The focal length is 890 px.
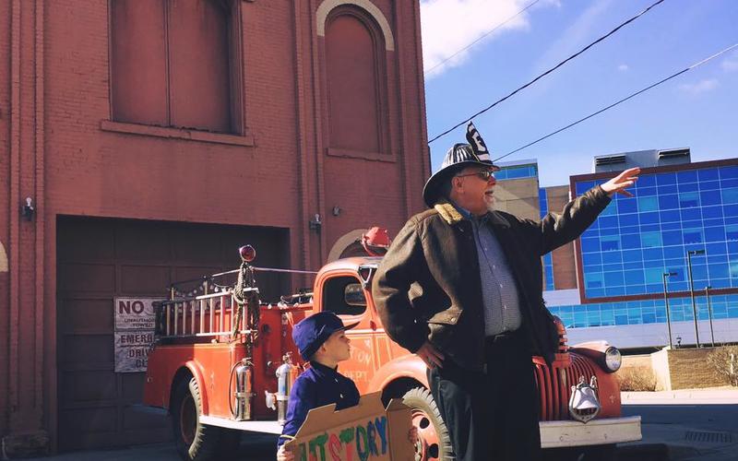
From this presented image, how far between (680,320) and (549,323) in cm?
7659

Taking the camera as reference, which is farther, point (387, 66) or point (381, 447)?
point (387, 66)

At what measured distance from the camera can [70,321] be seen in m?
12.2

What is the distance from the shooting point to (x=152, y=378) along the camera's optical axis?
10820 millimetres

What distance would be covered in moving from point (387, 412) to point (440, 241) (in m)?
0.82

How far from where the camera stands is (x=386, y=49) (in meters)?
15.5

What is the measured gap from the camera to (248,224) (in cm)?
1344

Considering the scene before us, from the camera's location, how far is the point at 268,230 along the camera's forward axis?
1402 cm

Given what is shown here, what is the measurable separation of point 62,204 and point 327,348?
28.5 ft

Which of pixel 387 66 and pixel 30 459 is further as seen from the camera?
pixel 387 66

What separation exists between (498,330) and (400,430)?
64cm

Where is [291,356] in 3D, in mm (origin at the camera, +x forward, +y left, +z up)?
(8914, 775, -1267)

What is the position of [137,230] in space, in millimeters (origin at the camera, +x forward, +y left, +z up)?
(12961, 3380, 7)

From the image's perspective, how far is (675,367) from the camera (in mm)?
29234

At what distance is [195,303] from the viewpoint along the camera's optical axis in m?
10.2

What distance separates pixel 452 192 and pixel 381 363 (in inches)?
153

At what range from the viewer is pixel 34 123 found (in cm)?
1186

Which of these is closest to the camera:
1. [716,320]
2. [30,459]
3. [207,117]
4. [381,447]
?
[381,447]

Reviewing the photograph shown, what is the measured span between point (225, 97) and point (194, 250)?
2489mm

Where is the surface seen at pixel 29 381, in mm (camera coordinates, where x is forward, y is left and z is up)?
(11219, 4292, -1910)

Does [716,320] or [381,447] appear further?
[716,320]

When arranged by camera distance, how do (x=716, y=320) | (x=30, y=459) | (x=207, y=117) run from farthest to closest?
(x=716, y=320) → (x=207, y=117) → (x=30, y=459)

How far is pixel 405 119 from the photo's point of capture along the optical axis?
15422 mm
